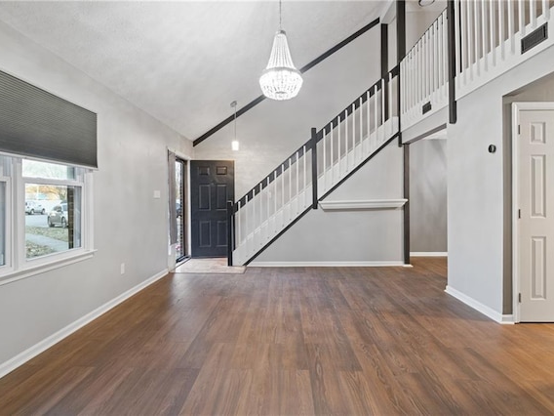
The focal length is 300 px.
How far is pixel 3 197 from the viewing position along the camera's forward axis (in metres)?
2.24

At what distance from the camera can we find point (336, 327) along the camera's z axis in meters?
2.99

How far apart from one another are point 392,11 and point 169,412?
24.0 ft

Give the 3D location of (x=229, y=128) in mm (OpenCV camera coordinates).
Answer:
(-1071, -1787, 6692)

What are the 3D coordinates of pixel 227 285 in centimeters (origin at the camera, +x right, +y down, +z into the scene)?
(-75, 118, 453)

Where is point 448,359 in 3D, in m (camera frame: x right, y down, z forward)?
(1.34, 1.19, 2.38)

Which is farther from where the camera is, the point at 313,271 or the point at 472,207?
the point at 313,271

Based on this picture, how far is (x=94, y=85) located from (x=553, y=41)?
420 cm

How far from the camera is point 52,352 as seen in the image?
2463mm

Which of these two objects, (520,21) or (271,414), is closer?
(271,414)

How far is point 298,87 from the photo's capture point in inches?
142

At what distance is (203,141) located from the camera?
6731 millimetres

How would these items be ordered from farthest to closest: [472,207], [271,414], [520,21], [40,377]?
[472,207] > [520,21] > [40,377] > [271,414]

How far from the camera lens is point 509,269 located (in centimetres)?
309

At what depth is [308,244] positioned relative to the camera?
5710 millimetres

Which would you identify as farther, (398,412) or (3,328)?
(3,328)

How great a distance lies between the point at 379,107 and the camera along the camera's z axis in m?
6.02

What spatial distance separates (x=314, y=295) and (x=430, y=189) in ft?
13.8

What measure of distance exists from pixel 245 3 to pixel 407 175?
3.94 m

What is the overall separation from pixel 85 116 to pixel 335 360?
10.9 feet

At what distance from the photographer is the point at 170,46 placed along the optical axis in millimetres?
3369

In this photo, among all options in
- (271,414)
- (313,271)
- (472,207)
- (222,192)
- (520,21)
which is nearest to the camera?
(271,414)

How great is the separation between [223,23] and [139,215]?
2.76 meters
